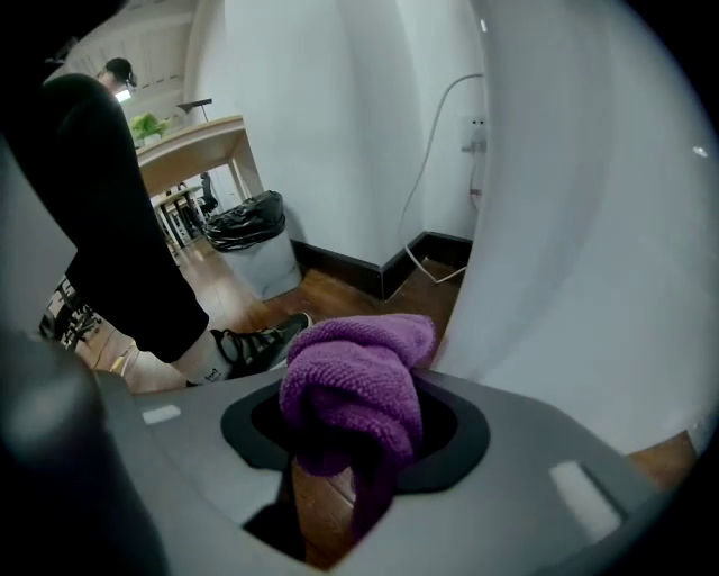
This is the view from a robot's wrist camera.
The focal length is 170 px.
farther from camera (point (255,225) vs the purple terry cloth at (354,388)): point (255,225)
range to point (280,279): 544 mm
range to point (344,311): 473 mm
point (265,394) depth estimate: 60 mm
